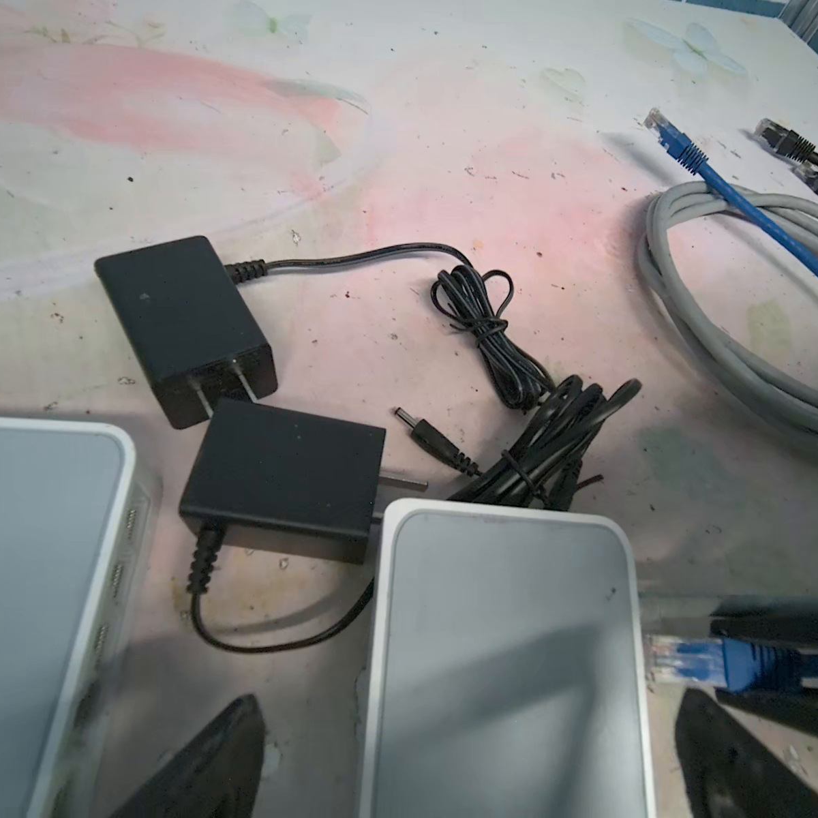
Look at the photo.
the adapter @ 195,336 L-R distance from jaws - 3 in to the left
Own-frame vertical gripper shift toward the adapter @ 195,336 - up
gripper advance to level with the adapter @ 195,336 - 3 in
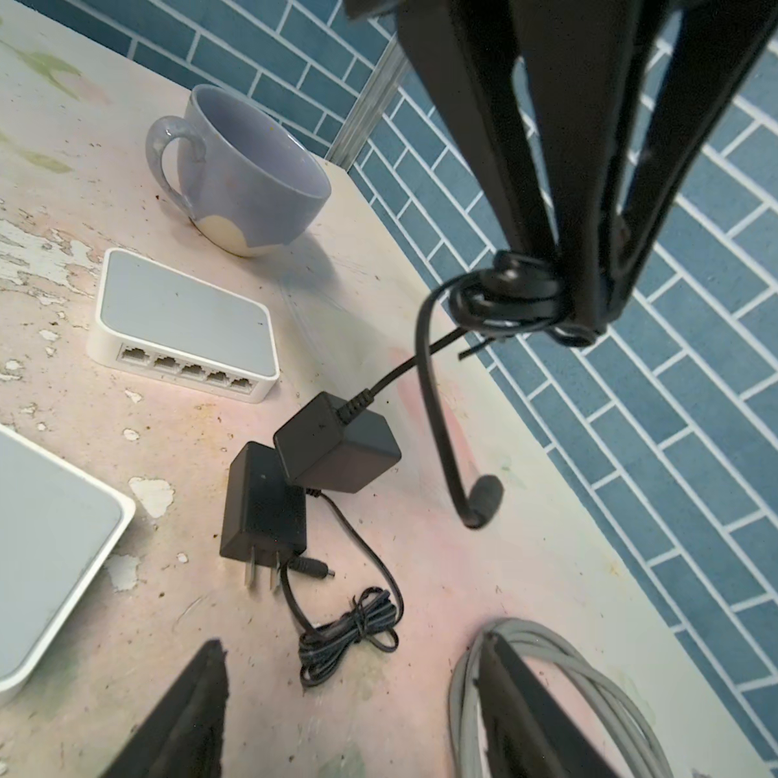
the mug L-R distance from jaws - 2 in to the left
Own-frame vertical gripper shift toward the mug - up
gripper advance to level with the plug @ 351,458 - 4 in
